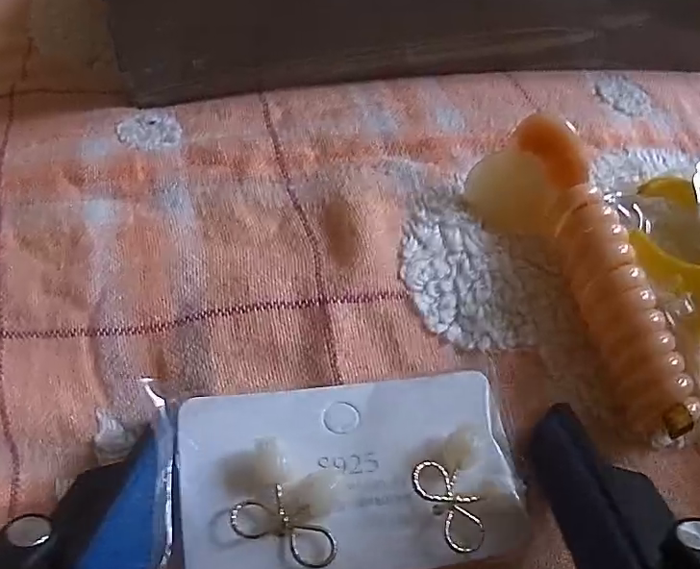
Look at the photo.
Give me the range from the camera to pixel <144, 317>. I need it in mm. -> I'd estimate 122mm.
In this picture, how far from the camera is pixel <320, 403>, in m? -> Maybe 0.110m.
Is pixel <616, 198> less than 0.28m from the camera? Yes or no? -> Yes
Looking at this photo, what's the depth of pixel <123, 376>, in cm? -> 11.6cm or so.
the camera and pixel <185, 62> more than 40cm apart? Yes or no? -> No
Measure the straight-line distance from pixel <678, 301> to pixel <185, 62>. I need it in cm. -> Just about 14.1cm.
